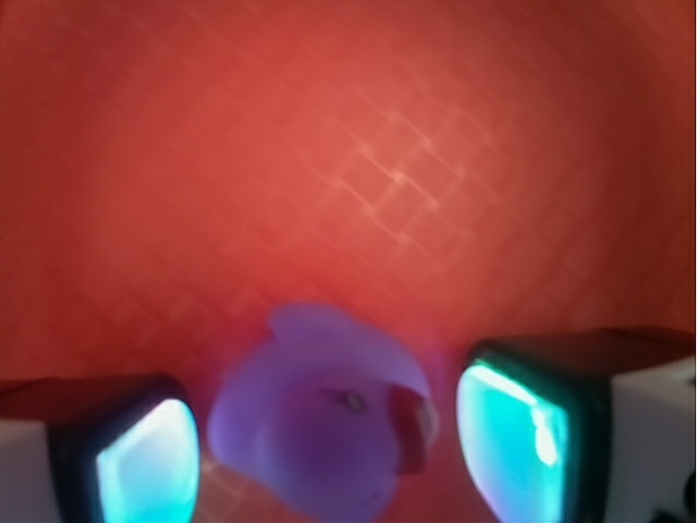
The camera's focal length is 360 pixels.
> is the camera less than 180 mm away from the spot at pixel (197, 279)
yes
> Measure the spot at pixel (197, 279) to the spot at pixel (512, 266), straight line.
About 78 mm, straight-line.
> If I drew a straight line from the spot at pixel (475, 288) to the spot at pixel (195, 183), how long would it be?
Just about 74 mm.
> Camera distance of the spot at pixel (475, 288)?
Its depth is about 89 mm.
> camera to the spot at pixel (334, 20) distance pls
It's 86 mm away.
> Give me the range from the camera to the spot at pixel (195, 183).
Roughly 87 mm.
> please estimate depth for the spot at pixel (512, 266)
89 mm.
